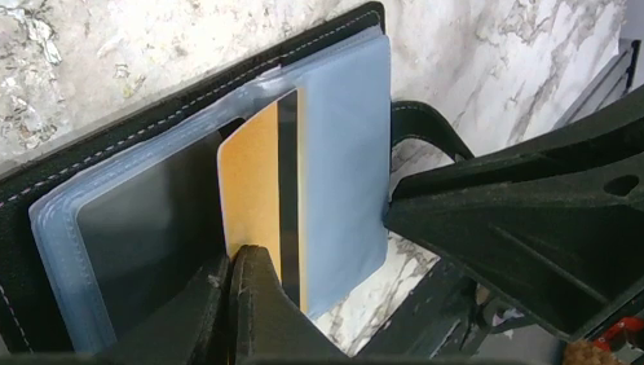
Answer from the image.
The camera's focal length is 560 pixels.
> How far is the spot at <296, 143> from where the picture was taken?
approximately 167 mm
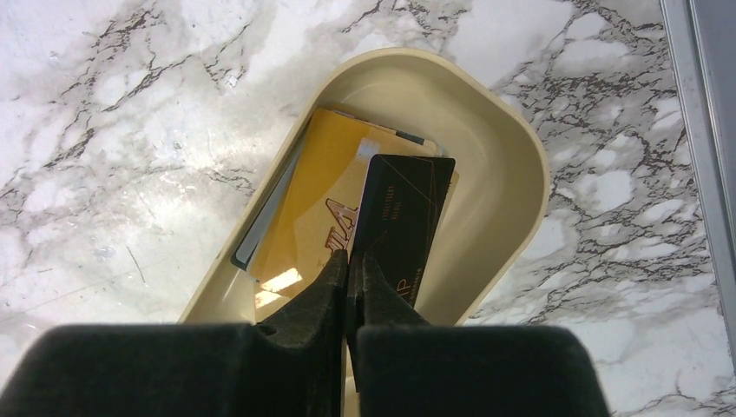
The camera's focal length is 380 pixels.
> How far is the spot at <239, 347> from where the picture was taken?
approximately 32 mm
